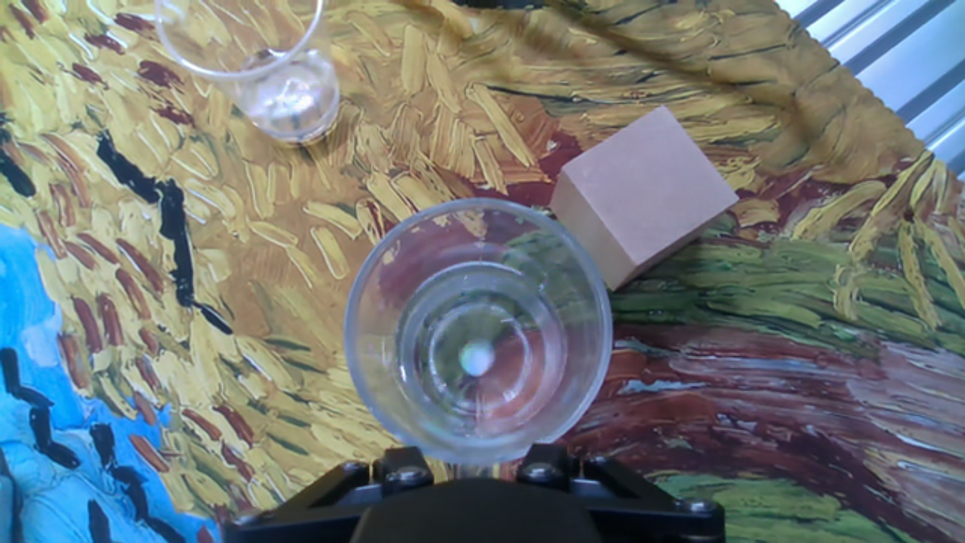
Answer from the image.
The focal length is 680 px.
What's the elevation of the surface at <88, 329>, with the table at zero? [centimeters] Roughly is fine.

It's 0 cm up.

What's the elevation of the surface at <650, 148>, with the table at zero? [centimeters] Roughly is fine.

It's 6 cm up.

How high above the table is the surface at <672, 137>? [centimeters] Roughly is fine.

Its height is 6 cm.

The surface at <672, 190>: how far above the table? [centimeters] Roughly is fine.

Its height is 6 cm.

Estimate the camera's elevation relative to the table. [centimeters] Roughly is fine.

It's 36 cm up.

